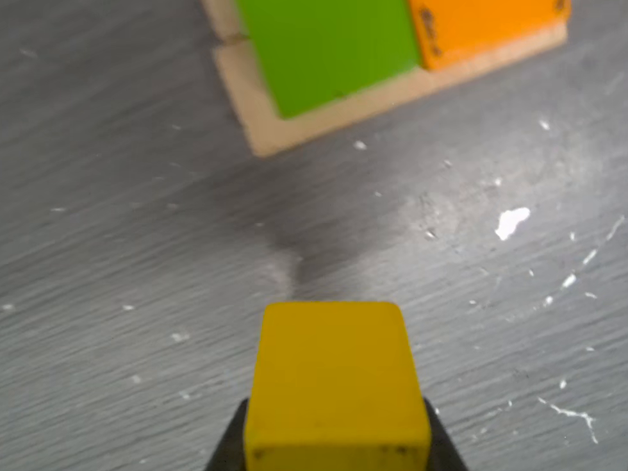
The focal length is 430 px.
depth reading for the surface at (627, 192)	12.0cm
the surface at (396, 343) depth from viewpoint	8.0cm
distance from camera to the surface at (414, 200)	12.1cm
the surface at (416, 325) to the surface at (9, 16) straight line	13.6cm
